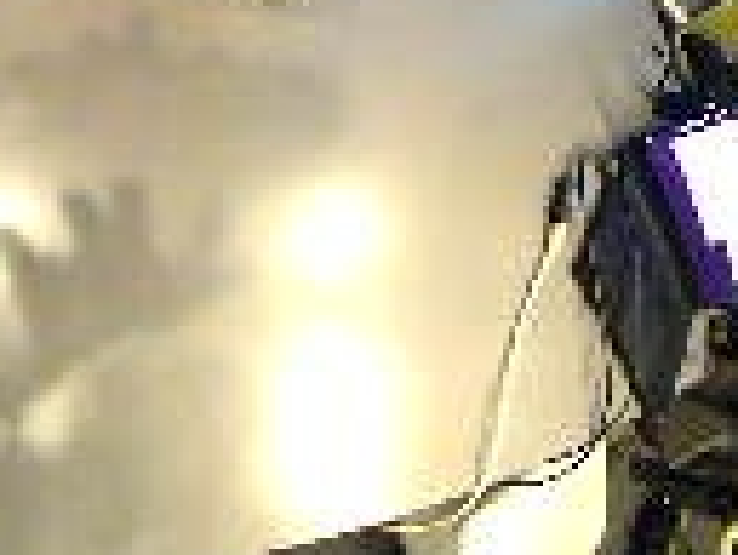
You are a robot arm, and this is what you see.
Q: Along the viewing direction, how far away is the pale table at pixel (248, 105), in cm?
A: Around 27.2 cm
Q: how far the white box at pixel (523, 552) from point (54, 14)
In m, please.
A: Around 1.239 m
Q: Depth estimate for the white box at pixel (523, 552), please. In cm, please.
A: Around 91.5 cm
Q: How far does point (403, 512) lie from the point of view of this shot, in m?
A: Around 0.315 m
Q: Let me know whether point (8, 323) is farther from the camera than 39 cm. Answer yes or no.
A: No
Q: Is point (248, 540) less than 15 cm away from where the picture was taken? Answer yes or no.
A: No
